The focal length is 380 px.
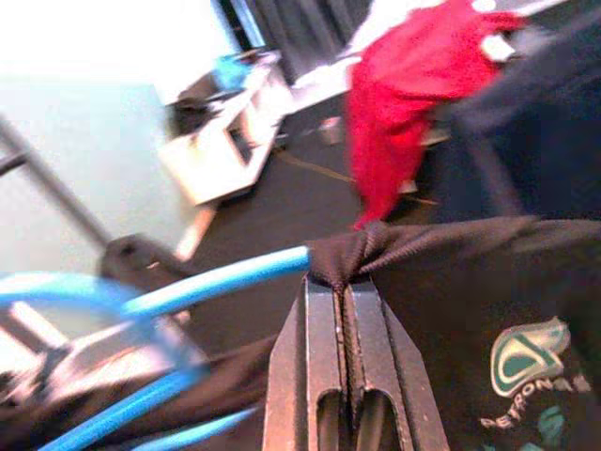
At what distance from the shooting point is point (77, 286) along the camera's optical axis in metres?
0.119

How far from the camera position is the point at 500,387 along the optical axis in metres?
0.148

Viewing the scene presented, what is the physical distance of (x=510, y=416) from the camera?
0.149m

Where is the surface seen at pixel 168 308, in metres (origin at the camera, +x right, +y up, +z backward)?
(-0.042, -0.029, -0.121)

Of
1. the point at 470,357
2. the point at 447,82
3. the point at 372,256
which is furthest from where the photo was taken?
the point at 447,82

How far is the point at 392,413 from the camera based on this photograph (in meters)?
0.065

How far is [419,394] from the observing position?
0.217 feet

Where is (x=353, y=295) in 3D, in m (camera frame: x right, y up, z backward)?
(0.012, -0.017, -0.087)

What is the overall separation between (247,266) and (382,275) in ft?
0.157

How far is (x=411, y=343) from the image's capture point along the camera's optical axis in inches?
2.96

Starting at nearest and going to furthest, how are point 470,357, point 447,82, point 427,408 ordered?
point 427,408 → point 470,357 → point 447,82

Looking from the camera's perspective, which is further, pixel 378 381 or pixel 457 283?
pixel 457 283

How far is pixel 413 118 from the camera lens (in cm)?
115.0

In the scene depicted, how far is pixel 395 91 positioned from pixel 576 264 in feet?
3.744

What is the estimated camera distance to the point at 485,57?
1087mm

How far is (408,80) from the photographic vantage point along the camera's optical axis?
1182 mm

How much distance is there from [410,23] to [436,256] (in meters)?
1.574

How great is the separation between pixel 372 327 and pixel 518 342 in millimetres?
100

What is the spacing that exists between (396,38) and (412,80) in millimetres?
328

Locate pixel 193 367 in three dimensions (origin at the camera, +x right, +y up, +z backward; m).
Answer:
(-0.040, -0.056, -0.142)

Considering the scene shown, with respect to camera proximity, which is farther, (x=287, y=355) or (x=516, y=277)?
(x=516, y=277)

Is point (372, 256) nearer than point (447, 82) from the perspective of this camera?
Yes

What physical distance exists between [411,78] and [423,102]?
105 mm
